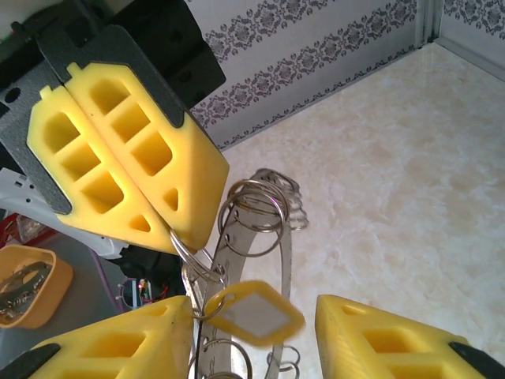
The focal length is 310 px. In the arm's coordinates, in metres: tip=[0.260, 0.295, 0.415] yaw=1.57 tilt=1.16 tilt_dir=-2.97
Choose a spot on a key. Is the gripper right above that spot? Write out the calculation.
Key: at (252, 312)
Where the gripper would land: (254, 310)
Offset right in the image ≈ -0.001 m
Offset up in the image ≈ -0.001 m
Image right, in the arm's axes = (cos(yaw), sin(yaw)) = (cos(1.57), sin(1.57)) = (0.001, 1.000)
Image up, in the arm's axes = (-sin(yaw), cos(yaw)) = (-1.000, 0.001)
Move = offset right * image right + offset up * image up = -0.001 * (0.001, 1.000) + (-0.001) * (-1.000, 0.001) = (0.001, -0.001) m
Goal = tip + move = (0.260, 0.295) + (0.001, -0.001) = (0.261, 0.294) m
Length of the move = sqrt(0.001^2 + (-0.001)^2) = 0.001 m
Lined up (within 0.02 m)? 0.001 < 0.02, so yes
